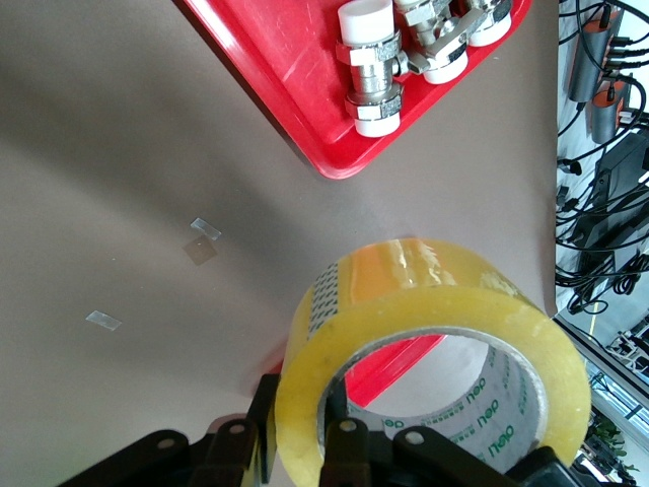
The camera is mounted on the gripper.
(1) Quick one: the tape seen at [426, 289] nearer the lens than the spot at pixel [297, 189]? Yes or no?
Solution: yes
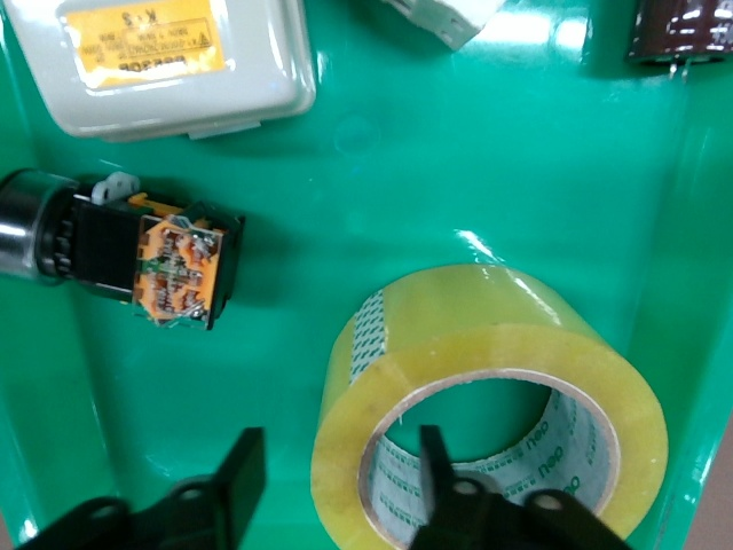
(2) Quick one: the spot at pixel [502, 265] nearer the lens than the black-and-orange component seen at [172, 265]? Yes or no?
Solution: no
